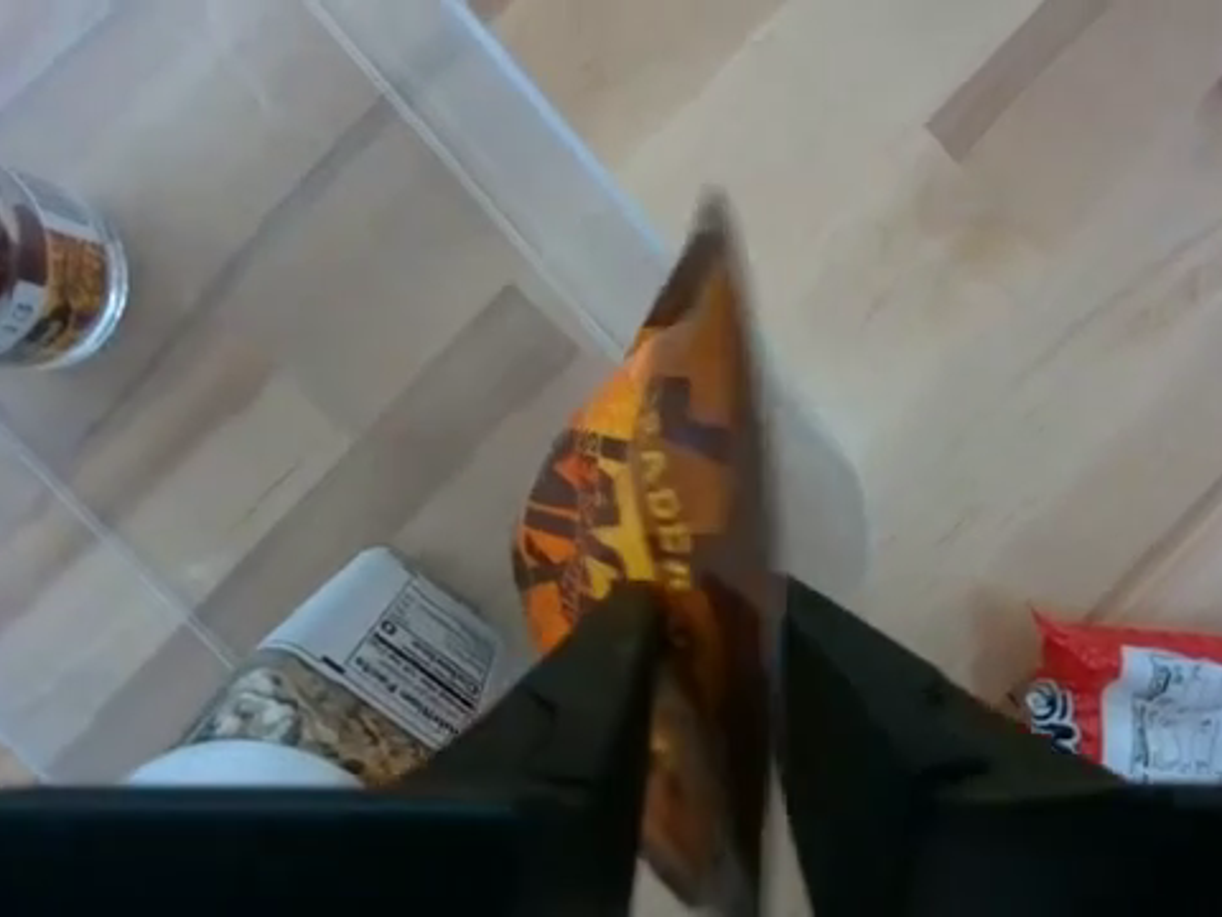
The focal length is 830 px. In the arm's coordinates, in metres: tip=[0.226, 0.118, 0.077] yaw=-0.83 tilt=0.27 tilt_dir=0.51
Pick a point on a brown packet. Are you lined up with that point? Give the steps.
Brown packet: at (650, 500)
Where the gripper would land: (707, 610)
Gap right in the image ≈ -0.008 m
Gap up in the image ≈ 0.016 m
Image right, in the arm's axes = (cos(yaw), sin(yaw)) = (cos(-0.83), sin(-0.83)) = (0.675, -0.738)
Image up, in the arm's axes = (-sin(yaw), cos(yaw)) = (0.738, 0.675)
Move = gap right × image right + gap up × image up = -0.008 × (0.675, -0.738) + 0.016 × (0.738, 0.675) = (0.006, 0.017) m
Target = tip + move = (0.226, 0.118) + (0.006, 0.017) = (0.232, 0.135) m
Length of the move = √(0.006² + 0.017²) = 0.018 m
Lined up (within 0.02 m)? 0.018 < 0.02, so yes
